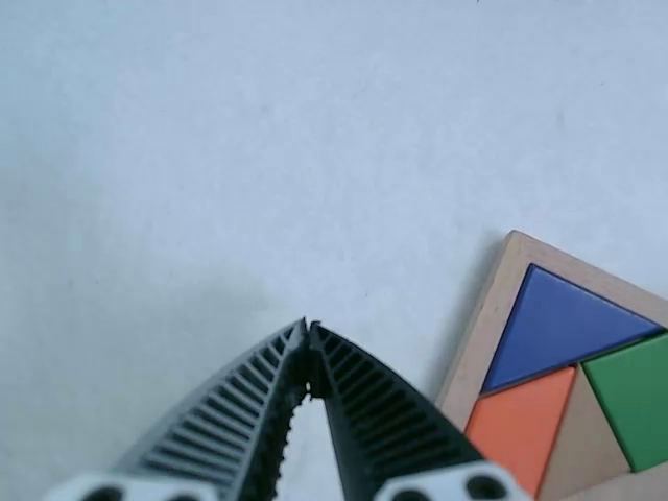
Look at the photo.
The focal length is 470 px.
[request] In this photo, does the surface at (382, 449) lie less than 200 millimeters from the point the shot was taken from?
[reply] yes
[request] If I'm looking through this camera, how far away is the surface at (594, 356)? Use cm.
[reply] about 15.3 centimeters
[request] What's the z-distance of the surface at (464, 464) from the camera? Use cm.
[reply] about 7.7 centimeters
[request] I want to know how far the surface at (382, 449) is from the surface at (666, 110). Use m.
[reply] about 0.195 meters
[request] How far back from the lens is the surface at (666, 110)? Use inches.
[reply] about 7.7 inches
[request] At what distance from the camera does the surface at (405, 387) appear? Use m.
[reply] about 0.095 meters
